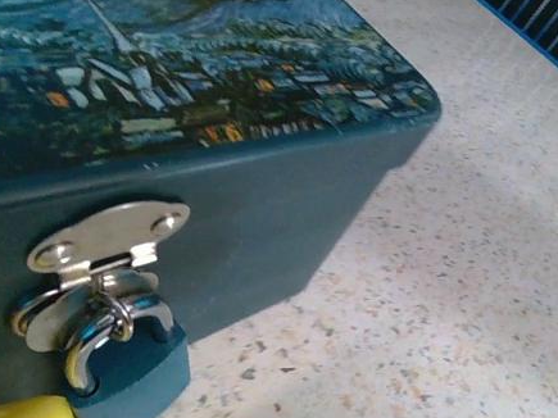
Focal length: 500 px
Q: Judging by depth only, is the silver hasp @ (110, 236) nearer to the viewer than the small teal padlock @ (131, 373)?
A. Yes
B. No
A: A.
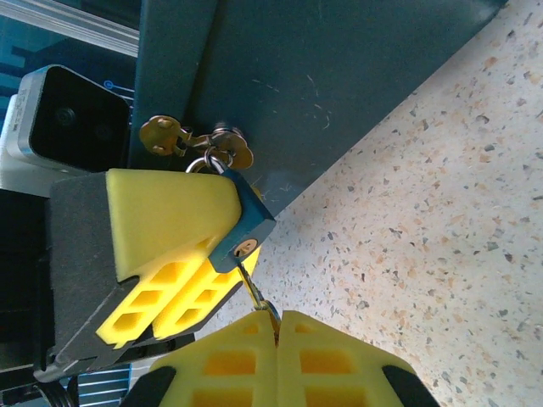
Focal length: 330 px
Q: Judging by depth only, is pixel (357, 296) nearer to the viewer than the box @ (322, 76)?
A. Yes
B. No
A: B.
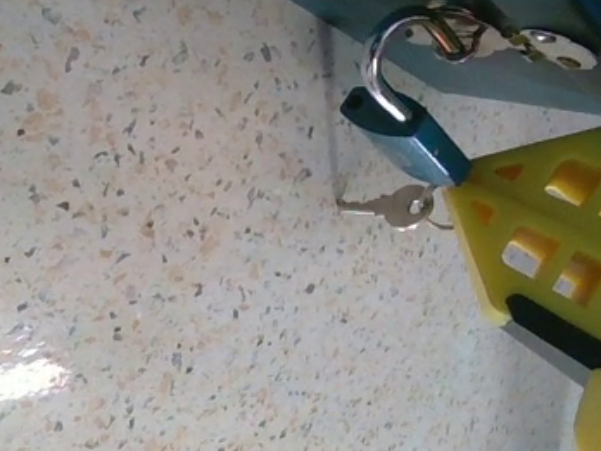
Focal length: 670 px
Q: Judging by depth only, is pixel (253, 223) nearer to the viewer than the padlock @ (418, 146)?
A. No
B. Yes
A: A.
